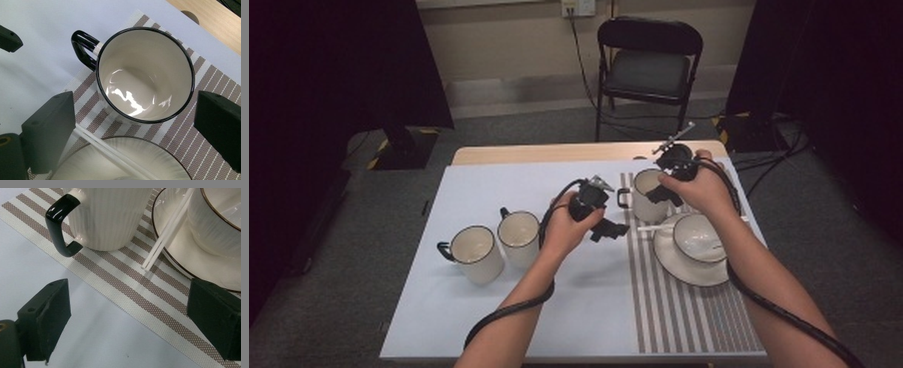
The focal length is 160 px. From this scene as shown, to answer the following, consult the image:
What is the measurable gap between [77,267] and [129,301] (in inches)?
2.83

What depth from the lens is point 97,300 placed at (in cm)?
17.7

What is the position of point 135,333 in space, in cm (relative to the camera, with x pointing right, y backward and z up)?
(1.5, -16.9, -5.7)

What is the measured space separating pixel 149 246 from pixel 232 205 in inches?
4.67

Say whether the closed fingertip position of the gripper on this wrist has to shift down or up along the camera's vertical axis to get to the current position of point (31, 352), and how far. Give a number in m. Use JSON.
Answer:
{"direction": "down", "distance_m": 0.022}

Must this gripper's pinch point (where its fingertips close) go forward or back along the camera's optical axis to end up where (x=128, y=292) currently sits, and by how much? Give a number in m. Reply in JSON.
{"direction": "forward", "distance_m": 0.071}

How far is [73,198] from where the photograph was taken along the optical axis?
0.123m

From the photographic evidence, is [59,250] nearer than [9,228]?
Yes

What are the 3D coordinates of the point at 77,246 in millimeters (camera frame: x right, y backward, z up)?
(-45, -171, 34)

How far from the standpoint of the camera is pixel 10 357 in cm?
4.7

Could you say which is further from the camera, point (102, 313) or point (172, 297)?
point (172, 297)

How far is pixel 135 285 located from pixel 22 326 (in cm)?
14.1

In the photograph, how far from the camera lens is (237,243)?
160mm

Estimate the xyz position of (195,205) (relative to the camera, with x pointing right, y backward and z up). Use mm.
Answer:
(80, -179, 79)

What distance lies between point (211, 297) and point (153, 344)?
0.111m

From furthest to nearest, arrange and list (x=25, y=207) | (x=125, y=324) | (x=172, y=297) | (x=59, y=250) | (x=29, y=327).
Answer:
(x=25, y=207), (x=172, y=297), (x=125, y=324), (x=59, y=250), (x=29, y=327)

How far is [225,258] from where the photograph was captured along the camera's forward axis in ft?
0.729

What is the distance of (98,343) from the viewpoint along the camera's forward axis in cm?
15.8

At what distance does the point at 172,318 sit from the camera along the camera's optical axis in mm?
182

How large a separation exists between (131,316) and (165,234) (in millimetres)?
99

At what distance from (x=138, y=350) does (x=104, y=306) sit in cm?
5.5

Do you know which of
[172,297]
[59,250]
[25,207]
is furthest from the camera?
[25,207]

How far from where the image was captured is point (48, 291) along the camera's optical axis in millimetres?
76

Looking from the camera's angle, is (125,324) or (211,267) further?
(211,267)

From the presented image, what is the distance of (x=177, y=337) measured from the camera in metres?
0.174

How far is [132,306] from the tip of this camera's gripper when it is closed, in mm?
71

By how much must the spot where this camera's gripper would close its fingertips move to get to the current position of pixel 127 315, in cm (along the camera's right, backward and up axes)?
(0.3, -6.2, -3.3)
